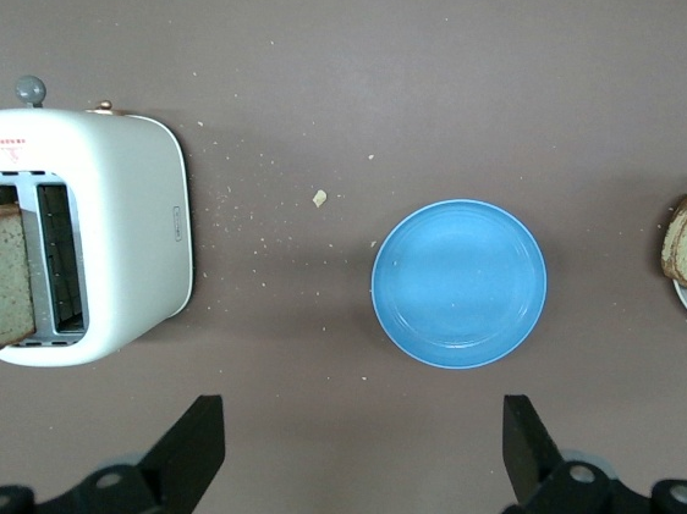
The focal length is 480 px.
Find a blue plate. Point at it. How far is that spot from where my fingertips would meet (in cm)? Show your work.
Where the fingertips would meet: at (365, 405), depth ≈ 16.4 cm
Blue plate: at (460, 270), depth ≈ 55.4 cm
Forward = object depth - fingertip depth = 55.4 - 16.4 = 39.0 cm
Right of the fingertips ≈ 8.6 cm
Down from the fingertips ≈ -1.1 cm
Distance = √(forward² + right² + down²) = √(39.0² + 8.6² + (-1.1)²) = 40.0 cm
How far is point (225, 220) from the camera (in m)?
0.551
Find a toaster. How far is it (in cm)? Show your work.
Pixel: (95, 178)
Opposite edges: (96, 110), (96, 359)
Size in the image = 359 - 110 = 249 px
Actual size ≈ 22.0 cm
Depth = focal length × actual size / size in the image = 480 × 22.0 / 249 = 42.4 cm
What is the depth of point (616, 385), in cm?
58.0
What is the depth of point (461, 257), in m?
0.551
